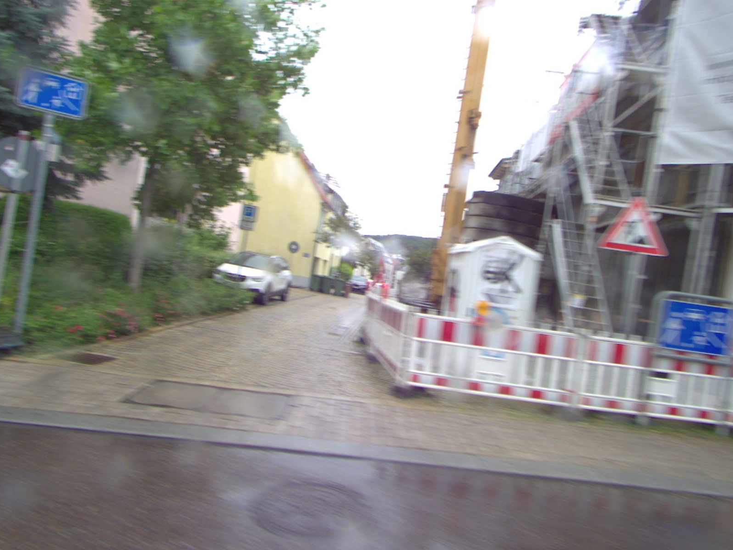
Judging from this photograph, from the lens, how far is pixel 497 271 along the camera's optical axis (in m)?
6.58

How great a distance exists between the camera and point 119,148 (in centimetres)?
755

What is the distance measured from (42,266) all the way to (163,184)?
2960 millimetres

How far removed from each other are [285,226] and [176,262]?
18.9 metres

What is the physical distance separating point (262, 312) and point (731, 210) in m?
10.4

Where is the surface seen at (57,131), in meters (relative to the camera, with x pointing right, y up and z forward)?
(-4.80, 2.14, 7.15)

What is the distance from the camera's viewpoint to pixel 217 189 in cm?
850

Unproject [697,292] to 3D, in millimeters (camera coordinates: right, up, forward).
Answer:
(4639, -231, 6258)

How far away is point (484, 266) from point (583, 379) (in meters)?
4.13

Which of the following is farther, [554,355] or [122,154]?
[122,154]

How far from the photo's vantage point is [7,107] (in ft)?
23.6

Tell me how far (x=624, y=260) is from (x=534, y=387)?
447 centimetres

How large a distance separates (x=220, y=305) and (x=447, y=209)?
269 inches

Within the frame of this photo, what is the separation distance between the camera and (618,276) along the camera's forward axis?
10.2 m

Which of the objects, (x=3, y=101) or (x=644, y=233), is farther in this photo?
(x=3, y=101)

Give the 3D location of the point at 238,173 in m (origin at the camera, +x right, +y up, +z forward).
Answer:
(-2.67, 2.04, 9.53)

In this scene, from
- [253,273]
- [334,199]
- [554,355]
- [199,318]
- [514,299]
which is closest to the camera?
[554,355]

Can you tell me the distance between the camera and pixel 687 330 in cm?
562

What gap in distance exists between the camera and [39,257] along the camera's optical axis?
7.65 m

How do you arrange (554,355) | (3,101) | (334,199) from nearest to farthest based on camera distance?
(554,355) → (3,101) → (334,199)

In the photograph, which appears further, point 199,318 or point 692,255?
point 199,318

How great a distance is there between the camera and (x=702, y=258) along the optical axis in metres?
6.33

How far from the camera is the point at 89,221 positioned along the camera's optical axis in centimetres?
1324
